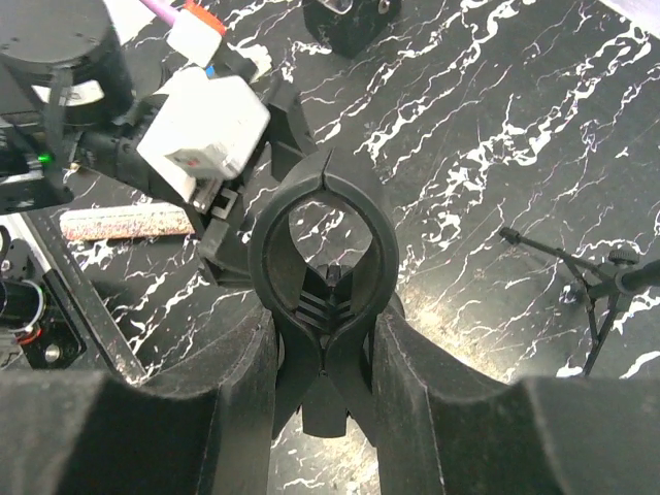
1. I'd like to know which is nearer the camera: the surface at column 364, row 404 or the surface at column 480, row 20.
the surface at column 364, row 404
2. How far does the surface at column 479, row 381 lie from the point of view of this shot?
0.074m
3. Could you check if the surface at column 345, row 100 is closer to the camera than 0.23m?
no
